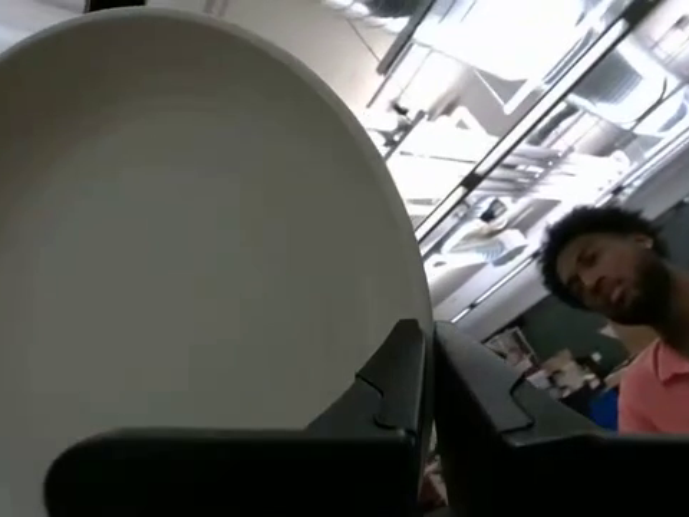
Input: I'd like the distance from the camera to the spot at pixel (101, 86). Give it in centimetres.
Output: Approximately 14.8 centimetres.
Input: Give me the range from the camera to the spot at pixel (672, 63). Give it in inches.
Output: I'd estimate 127.2 inches.
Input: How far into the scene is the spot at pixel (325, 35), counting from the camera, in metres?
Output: It's about 2.270 metres away.
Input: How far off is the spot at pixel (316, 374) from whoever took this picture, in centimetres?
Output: Maybe 13.7 centimetres.
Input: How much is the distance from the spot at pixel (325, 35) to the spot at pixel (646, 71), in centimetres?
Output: approx 250.3 centimetres
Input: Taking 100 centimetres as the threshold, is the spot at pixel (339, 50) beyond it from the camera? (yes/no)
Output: yes
